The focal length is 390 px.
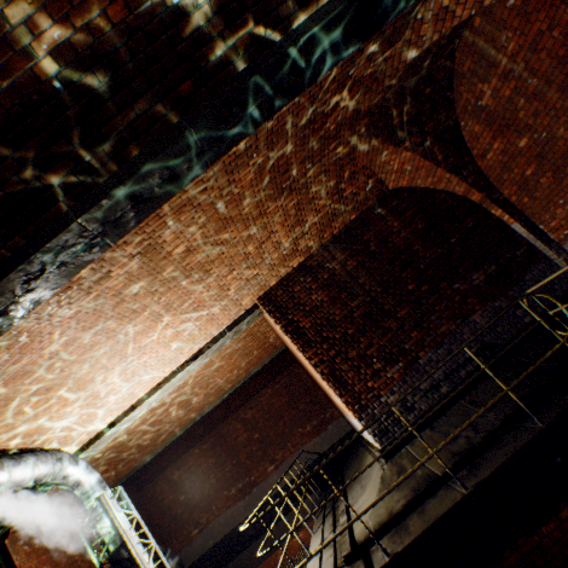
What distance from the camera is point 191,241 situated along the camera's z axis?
5533mm

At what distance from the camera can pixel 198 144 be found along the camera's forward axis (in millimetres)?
3670

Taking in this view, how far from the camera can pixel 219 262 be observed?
6565 millimetres

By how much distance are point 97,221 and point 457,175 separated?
22.5 feet

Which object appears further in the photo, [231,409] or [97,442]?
[231,409]

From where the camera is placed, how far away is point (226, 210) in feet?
18.3

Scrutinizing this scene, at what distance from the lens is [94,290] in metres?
4.68

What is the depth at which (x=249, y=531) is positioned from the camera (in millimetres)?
14827

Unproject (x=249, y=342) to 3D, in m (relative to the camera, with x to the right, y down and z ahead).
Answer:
(-1.03, 1.78, 11.29)

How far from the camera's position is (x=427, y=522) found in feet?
15.0

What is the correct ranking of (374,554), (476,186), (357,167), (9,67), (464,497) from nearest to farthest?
1. (9,67)
2. (464,497)
3. (374,554)
4. (357,167)
5. (476,186)

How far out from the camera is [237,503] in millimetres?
15768

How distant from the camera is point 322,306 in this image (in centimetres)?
788

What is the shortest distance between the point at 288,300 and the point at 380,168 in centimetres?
309

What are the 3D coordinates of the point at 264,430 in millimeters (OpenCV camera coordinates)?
(-893, 6586, 16632)

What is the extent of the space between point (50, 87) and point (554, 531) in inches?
259

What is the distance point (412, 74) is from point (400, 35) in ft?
4.41

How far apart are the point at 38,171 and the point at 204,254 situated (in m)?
3.14

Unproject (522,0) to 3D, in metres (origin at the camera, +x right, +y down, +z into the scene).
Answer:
(3.05, -3.59, 5.46)

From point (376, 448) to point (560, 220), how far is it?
5231mm

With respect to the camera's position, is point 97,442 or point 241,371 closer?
point 97,442

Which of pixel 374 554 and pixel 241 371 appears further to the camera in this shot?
pixel 241 371

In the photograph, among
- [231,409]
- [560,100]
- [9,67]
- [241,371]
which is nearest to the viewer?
[9,67]
